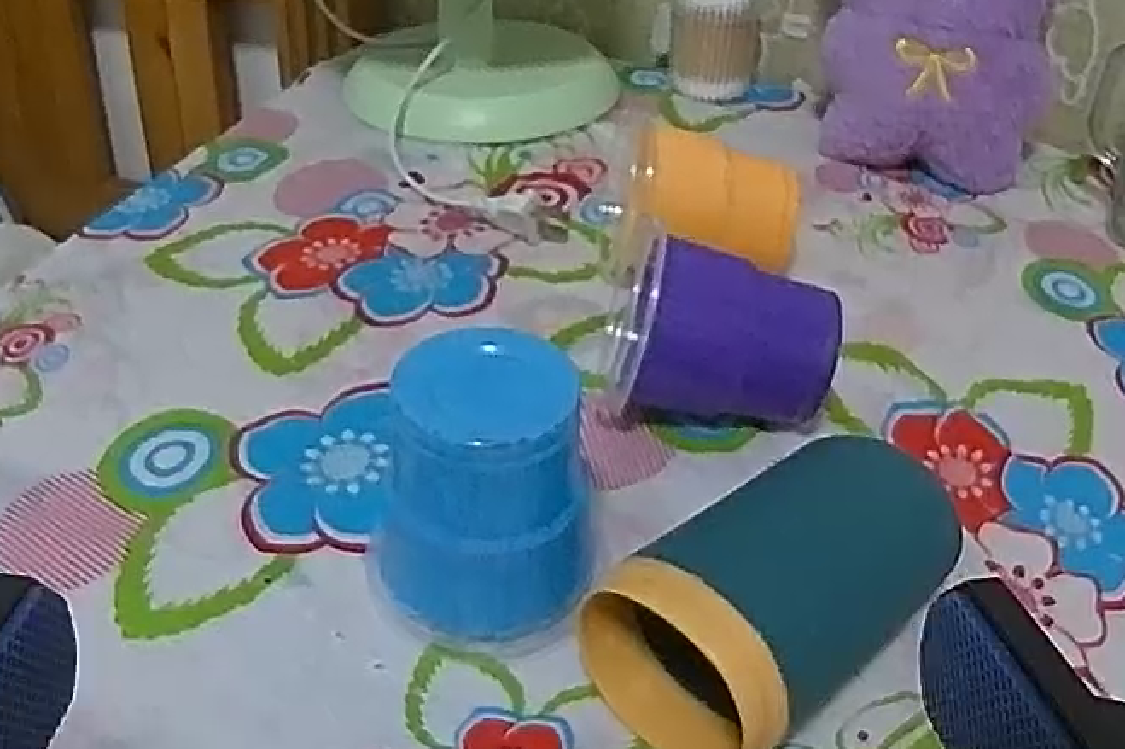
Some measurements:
Q: Which horizontal direction in the camera image points from the blue cup at pixel (480, 551) toward the cotton-swab jar: right or left?
A: left
B: right
A: B
Q: Suppose this photo were printed on window glass so it reads correctly from indoors. Seen from indoors, is the orange cup at pixel (697, 190) to the left or right of the blue cup at pixel (480, 551)?
A: left
B: right
A: B
Q: Suppose a depth sensor's output is colored so far things are bright and near things are dark. Which of the cotton-swab jar or the blue cup at pixel (480, 551) shows up brighter?
A: the cotton-swab jar
B: the blue cup
A: A
Q: To crop the purple cup at pixel (717, 335) out of the photo while keeping the orange cup at pixel (697, 190), which edge should you trim from: top or bottom?
A: top
B: bottom
A: B
